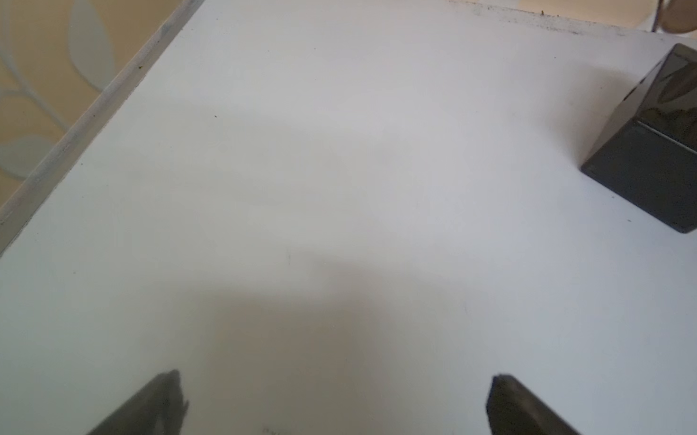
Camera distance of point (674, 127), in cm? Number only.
18.3
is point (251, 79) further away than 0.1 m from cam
yes
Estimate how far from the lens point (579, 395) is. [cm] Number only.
15.4
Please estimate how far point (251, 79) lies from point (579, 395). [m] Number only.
0.272
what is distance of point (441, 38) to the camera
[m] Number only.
0.293
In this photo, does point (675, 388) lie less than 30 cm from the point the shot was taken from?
yes
